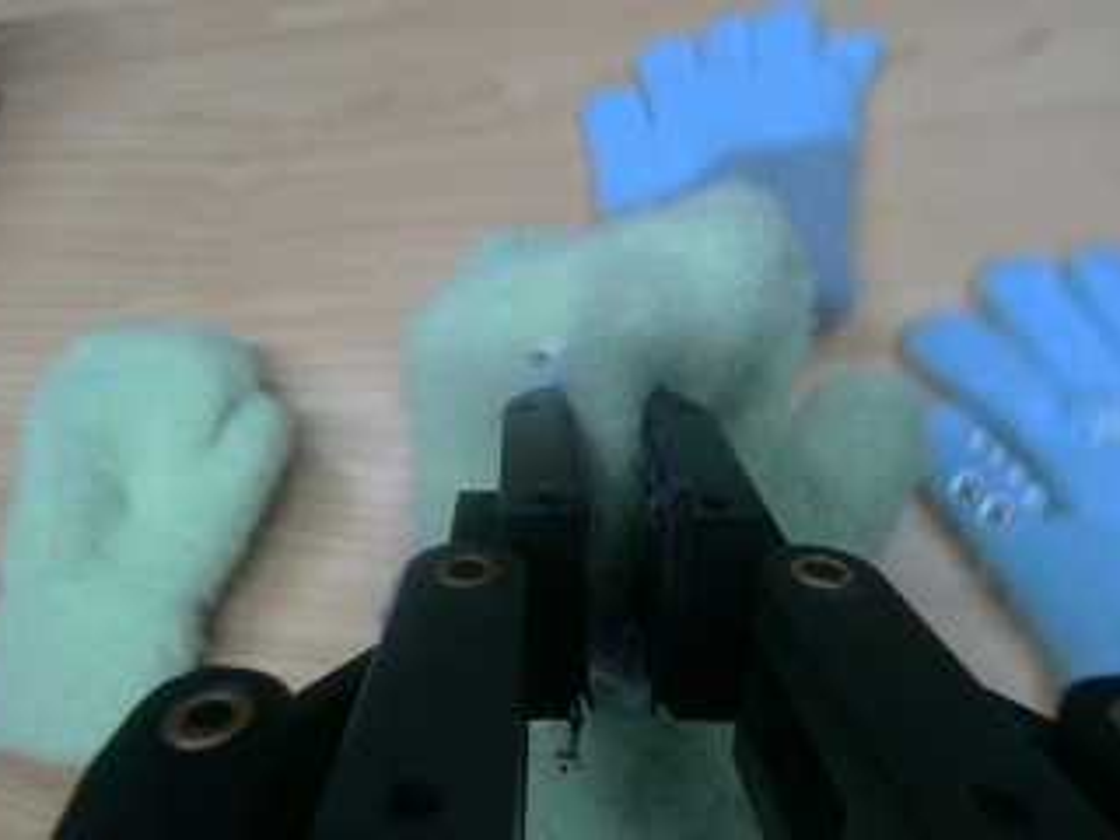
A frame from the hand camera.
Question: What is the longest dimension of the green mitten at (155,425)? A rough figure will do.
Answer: 0.10 metres.

